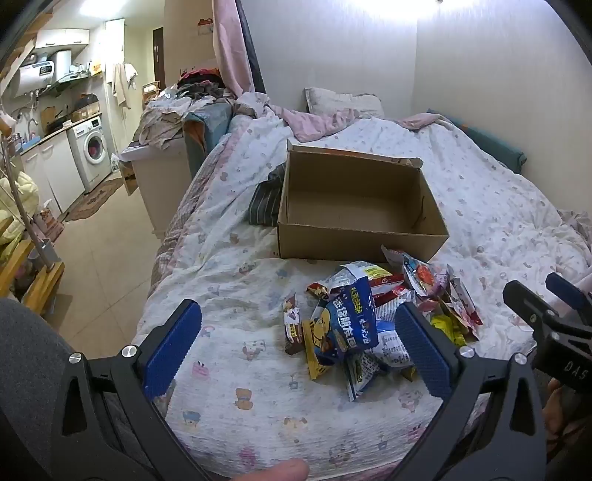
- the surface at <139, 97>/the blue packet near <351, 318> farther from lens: the surface at <139, 97>
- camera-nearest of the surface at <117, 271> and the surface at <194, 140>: the surface at <194, 140>
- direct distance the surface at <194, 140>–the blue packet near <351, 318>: 59.0 centimetres
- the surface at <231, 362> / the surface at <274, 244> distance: 22.6 centimetres
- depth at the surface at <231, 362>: 23.5 centimetres
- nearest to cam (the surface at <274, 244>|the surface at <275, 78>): the surface at <274, 244>
